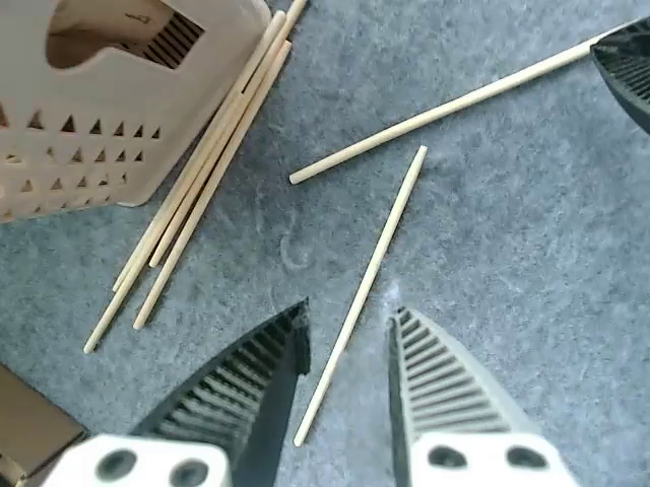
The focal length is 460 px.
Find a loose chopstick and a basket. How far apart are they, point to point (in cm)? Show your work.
Loose chopstick: pixel (373, 267), depth ≈ 25.2 cm
Basket: pixel (91, 143), depth ≈ 19.6 cm
Gap in the image plane ≈ 13.7 cm
Depth gap = 25.2 - 19.6 = 5.6 cm
Distance = sqrt(gap in the image plane^2 + depth gap^2) = sqrt(13.7^2 + 5.6^2) = 14.8 cm
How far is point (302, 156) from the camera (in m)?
0.254
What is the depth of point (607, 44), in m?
0.194
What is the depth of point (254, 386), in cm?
9.8
